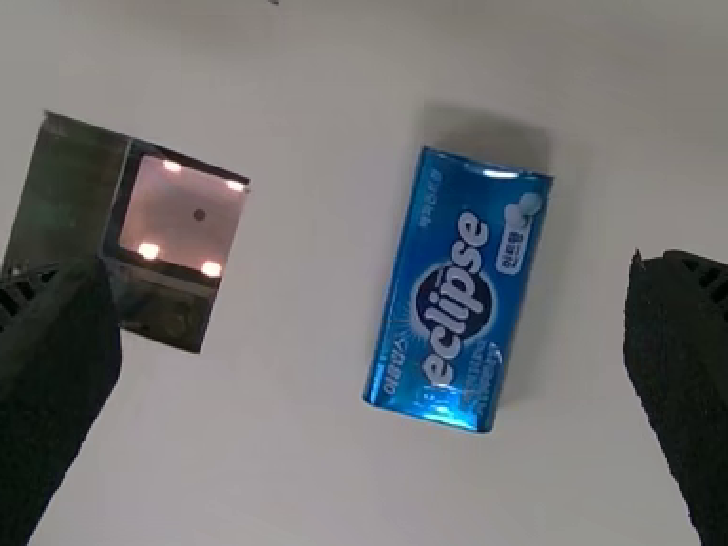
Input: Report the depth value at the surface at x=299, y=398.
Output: 24.1 cm.
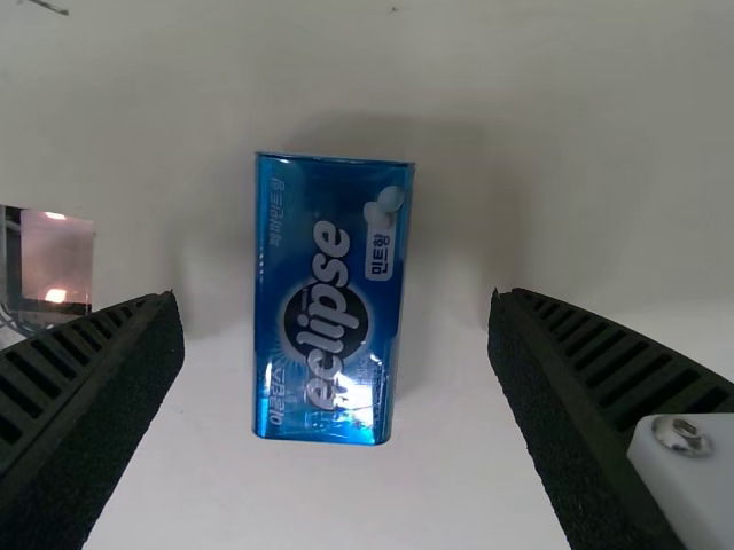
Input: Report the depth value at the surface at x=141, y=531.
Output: 14.9 cm.
